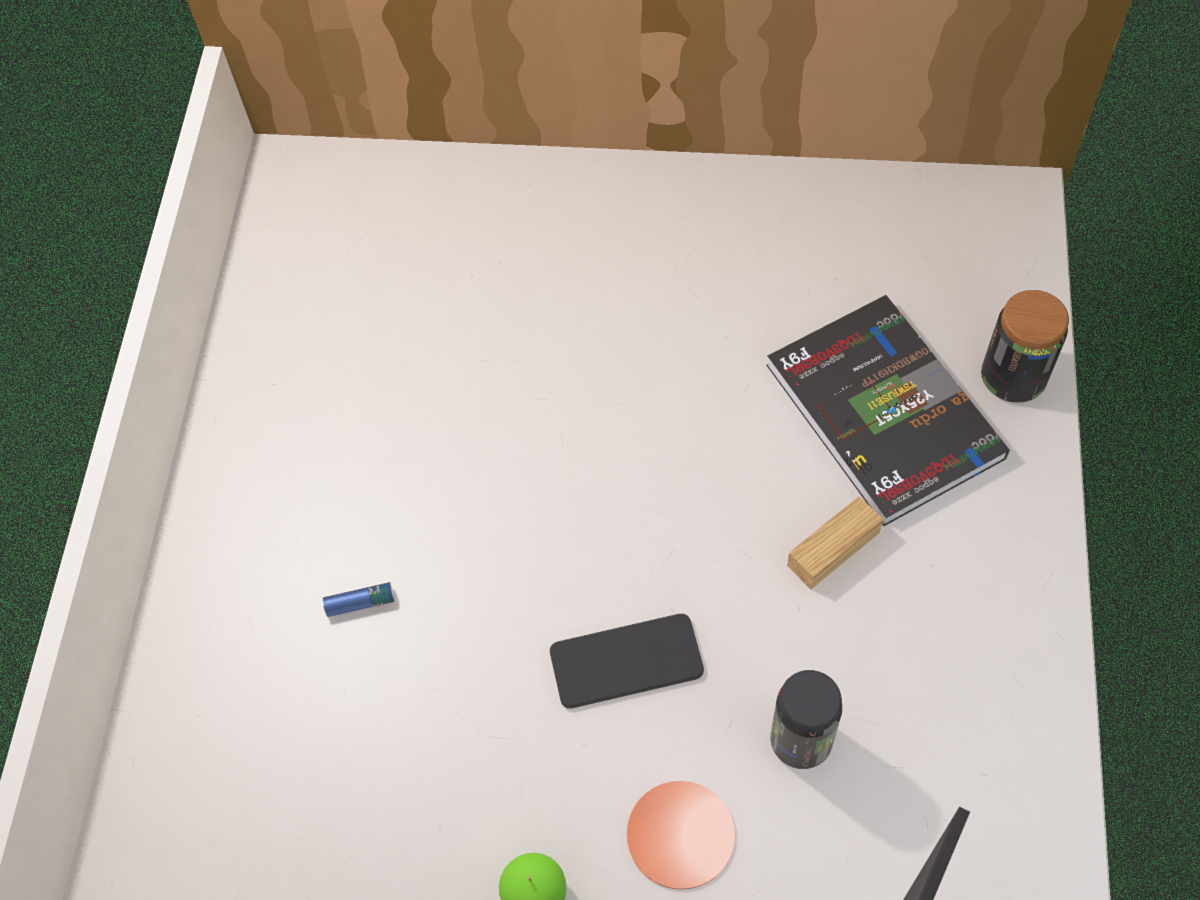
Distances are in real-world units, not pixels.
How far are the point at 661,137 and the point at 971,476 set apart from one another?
1.791 ft

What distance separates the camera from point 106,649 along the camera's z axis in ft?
4.954

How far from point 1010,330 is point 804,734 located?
0.475 metres

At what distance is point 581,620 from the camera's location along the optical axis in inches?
61.09

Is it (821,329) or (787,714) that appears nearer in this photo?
(787,714)

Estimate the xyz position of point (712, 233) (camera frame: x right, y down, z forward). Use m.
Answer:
(0.130, -0.250, 1.772)

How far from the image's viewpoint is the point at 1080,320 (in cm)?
270.4

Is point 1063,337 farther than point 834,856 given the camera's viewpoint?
Yes

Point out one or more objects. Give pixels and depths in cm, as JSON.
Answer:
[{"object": "battery", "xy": [358, 599], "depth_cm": 155.1}]

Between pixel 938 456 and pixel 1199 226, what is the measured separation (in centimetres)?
145.8

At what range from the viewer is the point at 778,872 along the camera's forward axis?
1424 millimetres

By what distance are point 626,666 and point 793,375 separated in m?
0.372

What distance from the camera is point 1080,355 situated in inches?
105.15

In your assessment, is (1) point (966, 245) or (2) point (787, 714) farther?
(1) point (966, 245)

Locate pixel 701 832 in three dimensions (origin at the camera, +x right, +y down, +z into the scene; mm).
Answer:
(95, 359, 1441)

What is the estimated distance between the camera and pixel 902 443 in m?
1.608

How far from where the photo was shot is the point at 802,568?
1.538 meters

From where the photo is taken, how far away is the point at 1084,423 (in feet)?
8.553
